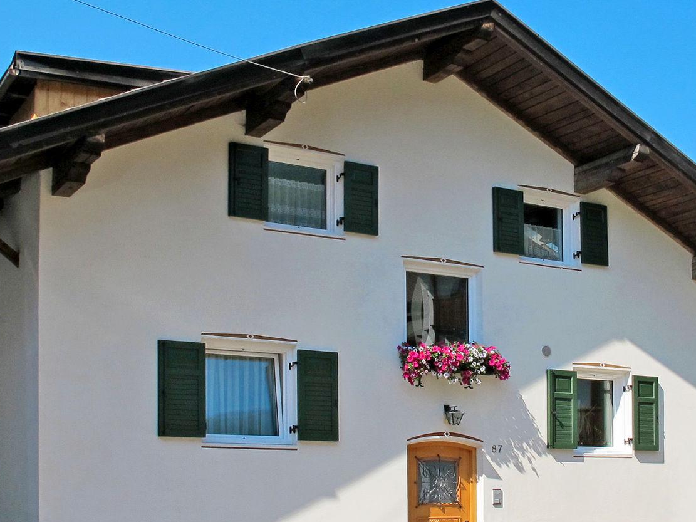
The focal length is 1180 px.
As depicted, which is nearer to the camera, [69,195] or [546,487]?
[69,195]

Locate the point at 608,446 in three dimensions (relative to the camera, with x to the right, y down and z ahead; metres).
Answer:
(3.34, 2.38, 14.92)

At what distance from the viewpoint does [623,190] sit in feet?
50.1

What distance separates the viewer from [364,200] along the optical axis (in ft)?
43.8

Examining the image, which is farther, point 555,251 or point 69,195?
point 555,251

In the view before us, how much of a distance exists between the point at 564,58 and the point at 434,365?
390cm

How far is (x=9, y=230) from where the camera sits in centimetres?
1266

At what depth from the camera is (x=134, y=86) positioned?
13829 mm

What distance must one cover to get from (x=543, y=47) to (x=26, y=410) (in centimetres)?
689

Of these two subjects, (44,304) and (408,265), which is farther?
(408,265)

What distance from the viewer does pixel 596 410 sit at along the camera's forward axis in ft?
49.1

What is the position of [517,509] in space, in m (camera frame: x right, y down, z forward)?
(2.01, 2.96, 13.91)

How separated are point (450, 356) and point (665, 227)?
430cm

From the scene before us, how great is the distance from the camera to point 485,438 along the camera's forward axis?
45.2 ft

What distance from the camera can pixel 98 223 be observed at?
38.6 ft

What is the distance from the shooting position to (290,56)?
11917mm

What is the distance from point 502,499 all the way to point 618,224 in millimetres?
4010

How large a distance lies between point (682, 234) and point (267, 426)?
6.51 metres

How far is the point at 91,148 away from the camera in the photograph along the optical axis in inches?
431

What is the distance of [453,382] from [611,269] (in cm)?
302

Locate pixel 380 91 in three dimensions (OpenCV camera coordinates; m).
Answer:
(0.38, -1.96, 13.73)
